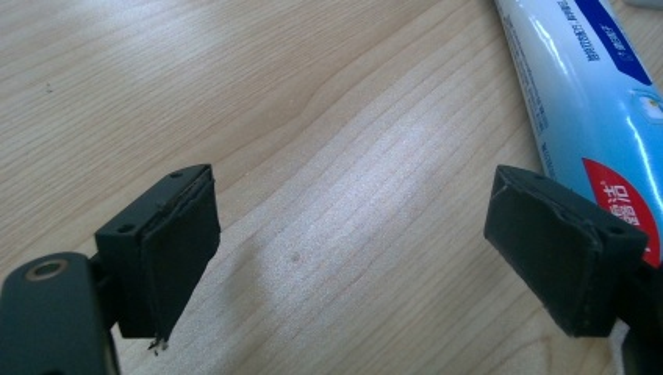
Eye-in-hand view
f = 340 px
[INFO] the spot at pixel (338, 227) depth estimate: 0.13 metres
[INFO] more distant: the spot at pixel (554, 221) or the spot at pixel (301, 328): the spot at pixel (301, 328)
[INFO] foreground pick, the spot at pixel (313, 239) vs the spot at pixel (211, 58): the spot at pixel (313, 239)
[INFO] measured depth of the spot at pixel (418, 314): 0.11 metres
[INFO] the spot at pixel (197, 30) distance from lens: 0.17 metres
